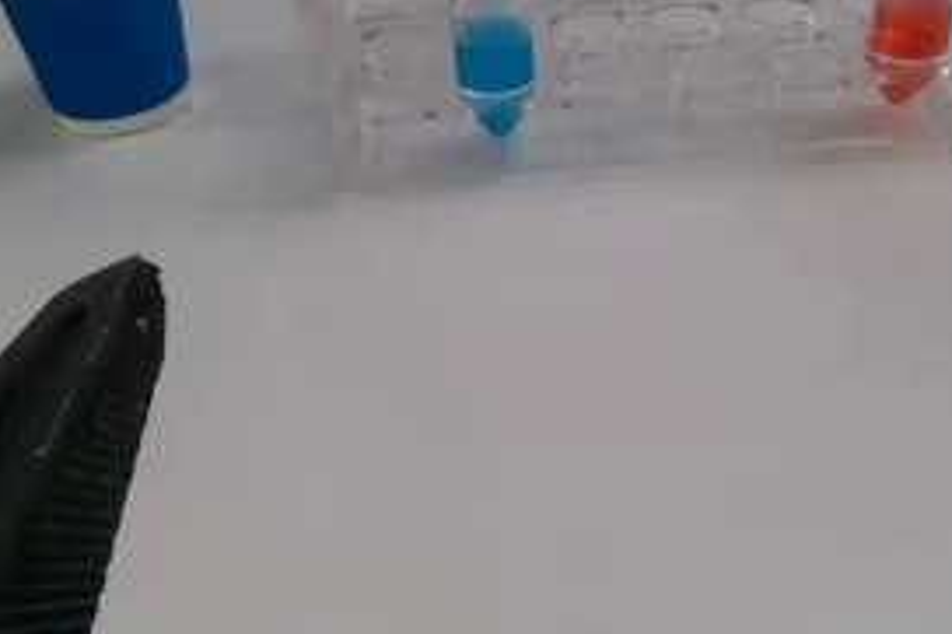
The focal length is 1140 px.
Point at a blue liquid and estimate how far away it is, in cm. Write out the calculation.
Pixel: (495, 68)
Opposite edges: (495, 15), (495, 134)
Apparent size = 134 - 15 = 119 px
Actual size ≈ 4.2 cm
Distance from the camera = focal length * actual size / apparent size = 1140 * 4.2 / 119 = 40.2 cm
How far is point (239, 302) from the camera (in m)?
0.373
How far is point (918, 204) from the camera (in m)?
0.385
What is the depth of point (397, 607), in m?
0.276
